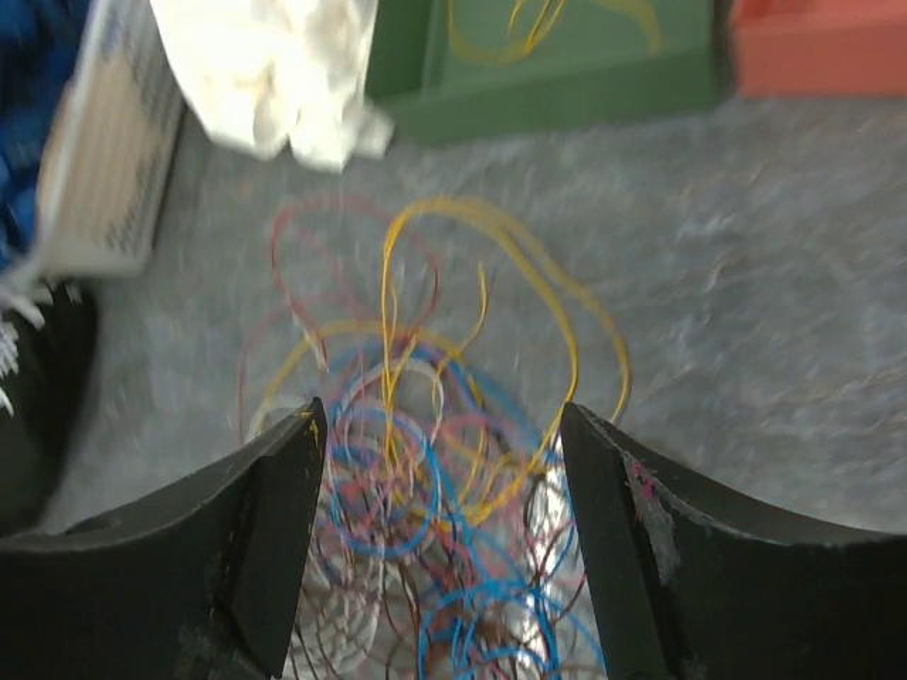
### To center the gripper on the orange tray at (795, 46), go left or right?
Should be right.

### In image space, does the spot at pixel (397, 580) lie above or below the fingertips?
The spot at pixel (397, 580) appears below the fingertips in the picture.

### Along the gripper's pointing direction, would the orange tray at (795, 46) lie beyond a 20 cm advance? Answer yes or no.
no

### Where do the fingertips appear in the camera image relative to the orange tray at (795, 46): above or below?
In the camera image, the fingertips are below the orange tray at (795, 46).

